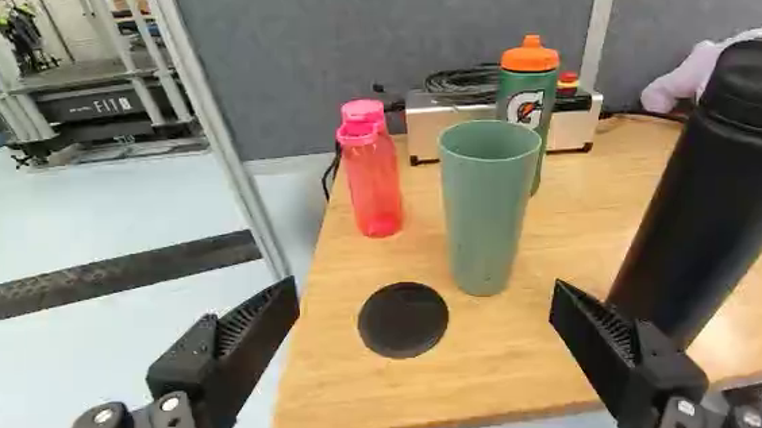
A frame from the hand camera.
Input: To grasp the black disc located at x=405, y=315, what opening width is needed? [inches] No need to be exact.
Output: 4
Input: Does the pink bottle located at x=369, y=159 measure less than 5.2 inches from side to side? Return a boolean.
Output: true
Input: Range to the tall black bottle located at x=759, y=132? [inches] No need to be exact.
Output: 7
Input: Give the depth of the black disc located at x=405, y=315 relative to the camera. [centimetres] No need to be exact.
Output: 33
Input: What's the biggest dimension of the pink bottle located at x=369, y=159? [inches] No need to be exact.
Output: 7
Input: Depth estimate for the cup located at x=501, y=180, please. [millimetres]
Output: 260
